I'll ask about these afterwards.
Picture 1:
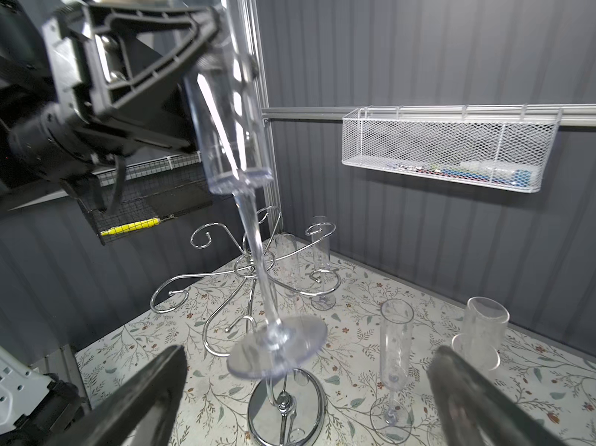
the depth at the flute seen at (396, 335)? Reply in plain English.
Around 346 mm.

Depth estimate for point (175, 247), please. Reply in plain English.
Point (175, 247) sits about 843 mm away.

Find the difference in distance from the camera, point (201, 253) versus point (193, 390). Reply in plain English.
Approximately 368 mm.

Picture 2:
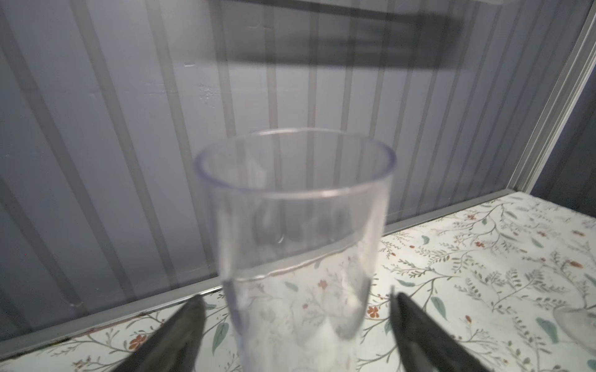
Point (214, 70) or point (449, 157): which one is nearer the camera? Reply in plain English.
Point (214, 70).

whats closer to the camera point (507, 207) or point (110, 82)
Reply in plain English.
Point (110, 82), it seems.

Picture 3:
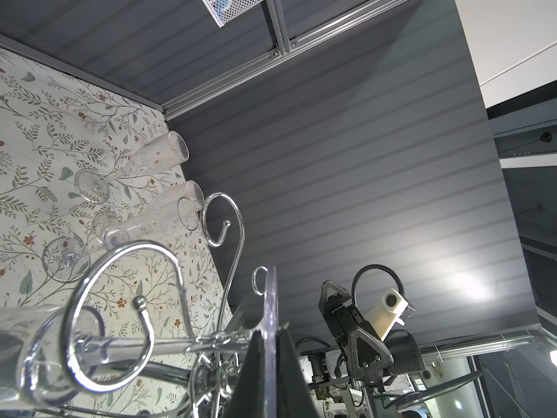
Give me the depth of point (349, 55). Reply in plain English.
Around 735 mm.

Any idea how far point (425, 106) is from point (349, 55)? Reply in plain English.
Around 271 mm.

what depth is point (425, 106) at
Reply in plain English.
Maybe 718 mm.

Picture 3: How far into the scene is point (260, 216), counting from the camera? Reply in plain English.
Close to 839 mm.

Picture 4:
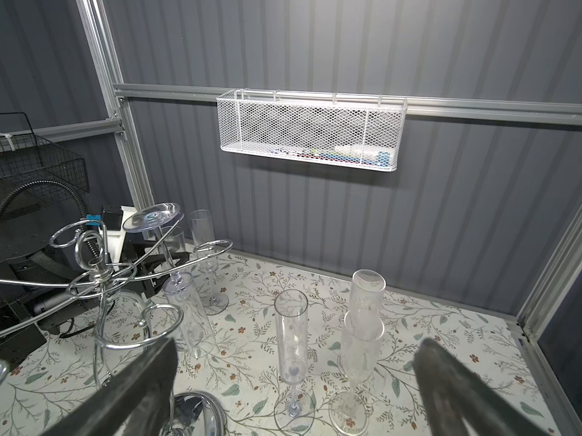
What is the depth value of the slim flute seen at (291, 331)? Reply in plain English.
That's 324 mm.

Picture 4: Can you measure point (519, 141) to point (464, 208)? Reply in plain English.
About 159 mm, straight-line.

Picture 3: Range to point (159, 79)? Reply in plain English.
677 mm or so.

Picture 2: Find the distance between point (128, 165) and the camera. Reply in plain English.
I'd say 240 mm.

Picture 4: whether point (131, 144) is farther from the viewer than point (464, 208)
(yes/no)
yes

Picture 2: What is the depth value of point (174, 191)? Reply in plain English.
It's about 270 mm away.

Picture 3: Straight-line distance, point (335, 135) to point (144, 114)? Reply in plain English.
Looks like 592 mm.

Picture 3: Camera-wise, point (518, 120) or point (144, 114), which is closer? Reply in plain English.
Going with point (144, 114).

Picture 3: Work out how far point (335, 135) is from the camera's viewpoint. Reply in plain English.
Roughly 768 mm from the viewpoint.

